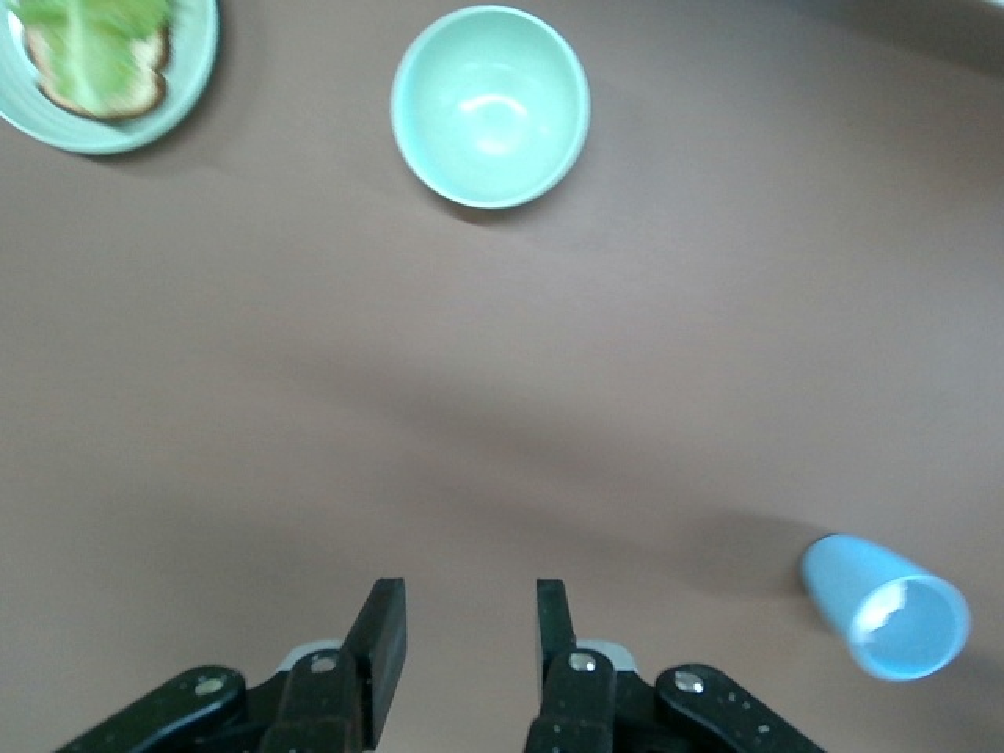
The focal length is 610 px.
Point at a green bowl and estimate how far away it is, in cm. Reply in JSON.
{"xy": [488, 105], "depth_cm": 46.1}
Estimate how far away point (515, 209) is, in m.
0.48
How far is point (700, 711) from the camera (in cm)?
10.0
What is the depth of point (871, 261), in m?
0.48
